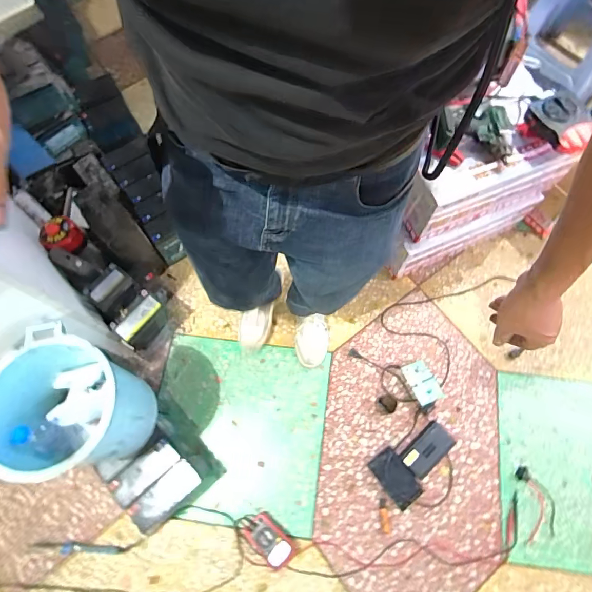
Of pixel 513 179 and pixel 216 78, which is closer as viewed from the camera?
pixel 216 78

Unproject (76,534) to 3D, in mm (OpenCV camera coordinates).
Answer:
(-611, 662, 1091)

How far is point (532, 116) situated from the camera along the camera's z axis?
38.13 inches

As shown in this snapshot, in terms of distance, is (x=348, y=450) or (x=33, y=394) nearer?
(x=33, y=394)

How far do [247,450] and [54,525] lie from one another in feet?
1.909

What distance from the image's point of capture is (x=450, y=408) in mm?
1183

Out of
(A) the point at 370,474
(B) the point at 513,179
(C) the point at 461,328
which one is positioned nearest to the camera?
(B) the point at 513,179

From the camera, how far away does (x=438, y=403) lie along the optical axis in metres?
1.169

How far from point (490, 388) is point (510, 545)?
413 millimetres

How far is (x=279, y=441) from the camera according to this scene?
45.80 inches

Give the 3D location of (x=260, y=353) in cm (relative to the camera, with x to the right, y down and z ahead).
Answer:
(-10.9, 17.8, 121.4)

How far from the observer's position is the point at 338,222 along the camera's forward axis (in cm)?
50.8

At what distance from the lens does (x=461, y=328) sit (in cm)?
126.9

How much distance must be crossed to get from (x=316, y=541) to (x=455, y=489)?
418mm

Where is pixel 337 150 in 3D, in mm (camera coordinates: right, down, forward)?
(34, -119, 321)

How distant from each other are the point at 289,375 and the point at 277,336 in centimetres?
13.0

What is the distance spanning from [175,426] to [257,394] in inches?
10.13

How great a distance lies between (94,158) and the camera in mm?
1311

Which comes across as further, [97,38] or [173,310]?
[97,38]

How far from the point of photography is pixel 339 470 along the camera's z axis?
1.128m

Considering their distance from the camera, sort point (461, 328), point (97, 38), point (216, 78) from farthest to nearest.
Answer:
point (97, 38) → point (461, 328) → point (216, 78)

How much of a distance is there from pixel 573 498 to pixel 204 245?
1.226 meters

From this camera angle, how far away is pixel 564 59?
4.925 ft
